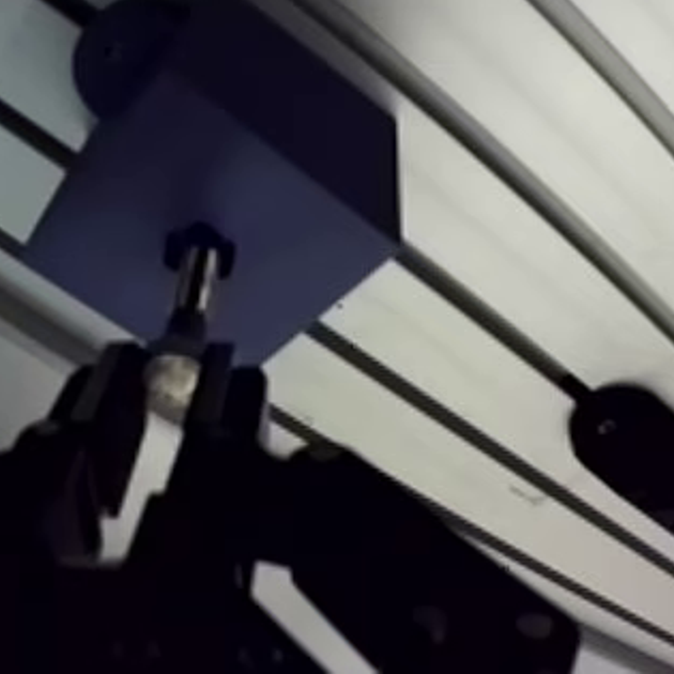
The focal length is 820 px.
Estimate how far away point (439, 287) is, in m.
0.31
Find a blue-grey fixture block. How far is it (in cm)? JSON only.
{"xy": [244, 144], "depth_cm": 19.1}
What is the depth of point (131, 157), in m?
0.19
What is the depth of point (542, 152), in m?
0.27
